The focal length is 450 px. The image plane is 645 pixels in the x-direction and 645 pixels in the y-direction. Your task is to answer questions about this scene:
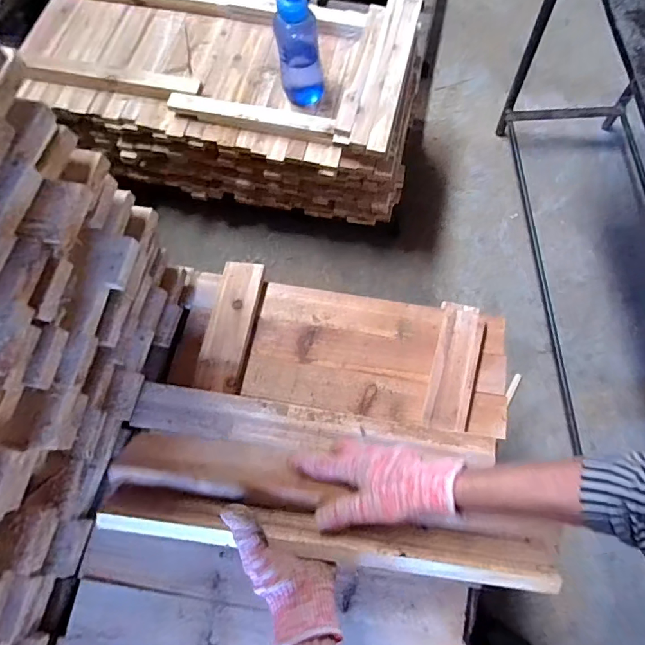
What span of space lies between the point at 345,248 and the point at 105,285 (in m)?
1.074

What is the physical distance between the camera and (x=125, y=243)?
0.564 m

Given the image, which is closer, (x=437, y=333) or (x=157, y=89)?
(x=437, y=333)

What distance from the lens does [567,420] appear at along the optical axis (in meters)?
1.181

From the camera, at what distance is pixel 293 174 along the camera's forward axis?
117.3cm

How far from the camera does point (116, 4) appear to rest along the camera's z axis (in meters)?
1.299

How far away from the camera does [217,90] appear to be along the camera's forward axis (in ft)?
3.879

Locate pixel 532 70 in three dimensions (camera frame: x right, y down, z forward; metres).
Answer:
(0.910, -1.087, 1.821)

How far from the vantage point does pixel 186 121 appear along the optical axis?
113.3 cm

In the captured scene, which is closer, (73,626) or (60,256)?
(60,256)

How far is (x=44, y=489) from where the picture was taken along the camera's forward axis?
0.551 m

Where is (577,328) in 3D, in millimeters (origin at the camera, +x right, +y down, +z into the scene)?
(786, 19, 1284)

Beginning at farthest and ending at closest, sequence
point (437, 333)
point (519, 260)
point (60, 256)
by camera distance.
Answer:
point (519, 260) → point (437, 333) → point (60, 256)

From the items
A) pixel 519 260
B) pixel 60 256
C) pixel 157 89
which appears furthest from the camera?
pixel 519 260

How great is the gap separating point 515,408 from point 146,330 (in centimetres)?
103.3

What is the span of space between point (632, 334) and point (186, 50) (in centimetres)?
153.7

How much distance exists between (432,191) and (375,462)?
112.6 cm

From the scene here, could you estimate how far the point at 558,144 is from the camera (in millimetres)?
1532

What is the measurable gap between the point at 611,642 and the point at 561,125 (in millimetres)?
1646

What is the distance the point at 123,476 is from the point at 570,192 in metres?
1.512

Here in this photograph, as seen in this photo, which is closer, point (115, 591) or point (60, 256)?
point (60, 256)

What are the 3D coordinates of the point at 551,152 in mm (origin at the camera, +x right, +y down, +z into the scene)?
(832, -614, 1518)

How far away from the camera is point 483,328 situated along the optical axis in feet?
2.149
